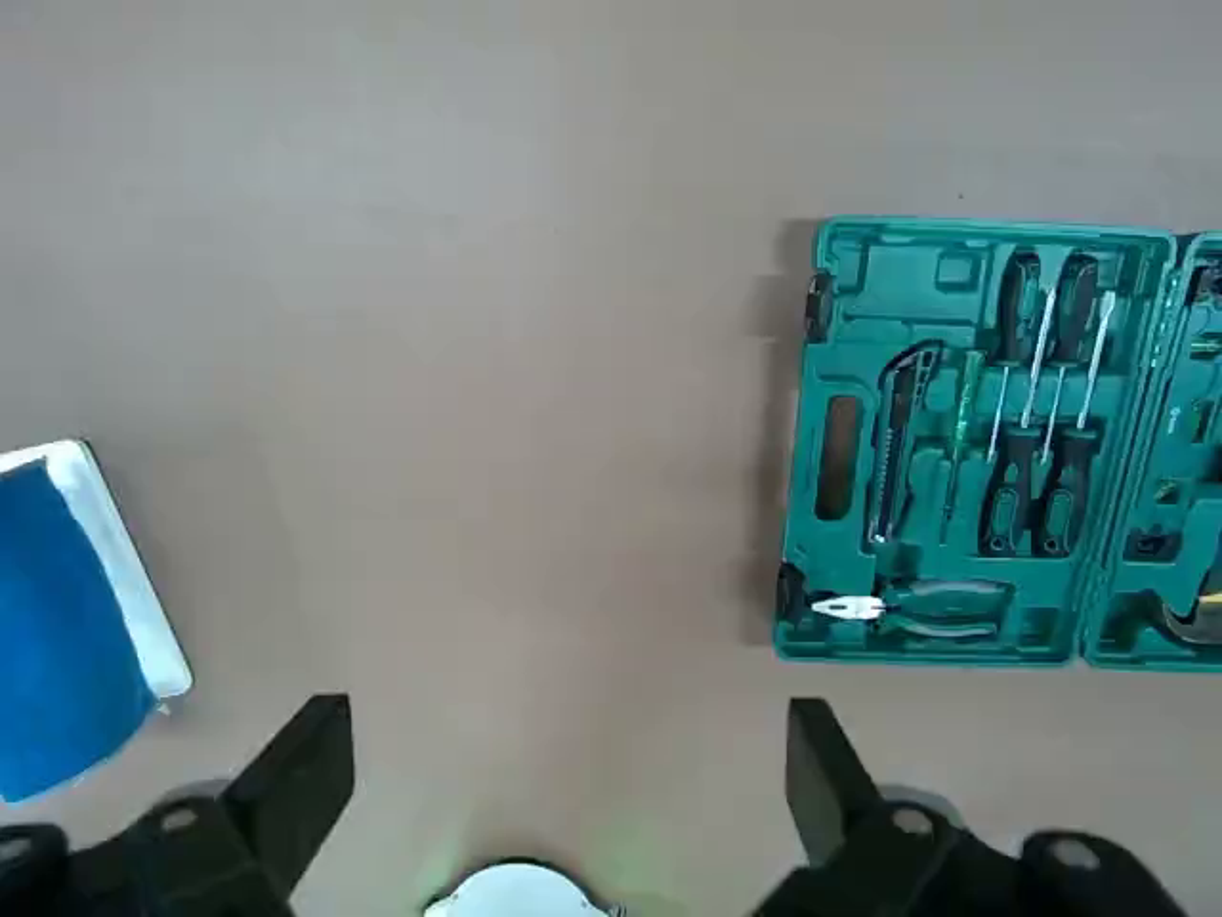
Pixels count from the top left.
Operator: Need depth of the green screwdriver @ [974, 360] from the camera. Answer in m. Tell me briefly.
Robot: Looks like 0.555 m.
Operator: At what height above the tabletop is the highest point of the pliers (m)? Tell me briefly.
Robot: Its top is 0.025 m up.
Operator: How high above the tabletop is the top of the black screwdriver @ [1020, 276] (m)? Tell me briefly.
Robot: Its top is 0.022 m up.
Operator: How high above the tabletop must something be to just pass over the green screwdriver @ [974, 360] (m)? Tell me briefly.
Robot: Its top is 0.023 m up.
